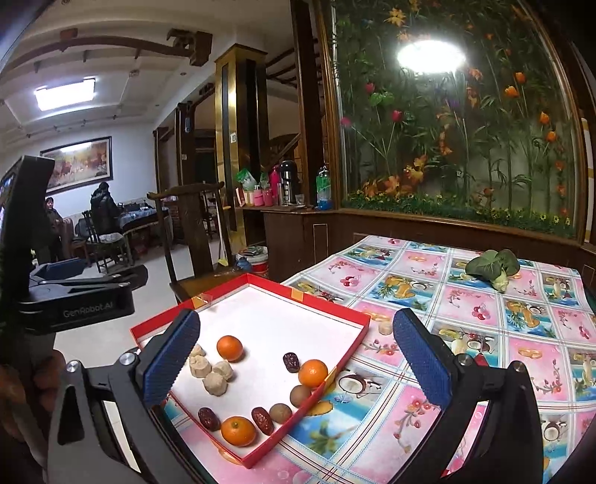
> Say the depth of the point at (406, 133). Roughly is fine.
1.18 m
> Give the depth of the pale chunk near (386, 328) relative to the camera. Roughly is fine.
0.30 m
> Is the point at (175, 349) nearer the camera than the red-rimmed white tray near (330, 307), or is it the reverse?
The point at (175, 349)
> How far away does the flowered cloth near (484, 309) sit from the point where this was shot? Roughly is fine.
0.30 m
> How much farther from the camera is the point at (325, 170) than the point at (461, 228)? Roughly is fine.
0.52 m
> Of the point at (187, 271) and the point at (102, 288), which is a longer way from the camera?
The point at (187, 271)
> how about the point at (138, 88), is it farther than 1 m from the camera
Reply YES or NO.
YES
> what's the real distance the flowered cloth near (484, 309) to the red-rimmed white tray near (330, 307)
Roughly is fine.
0.30 m
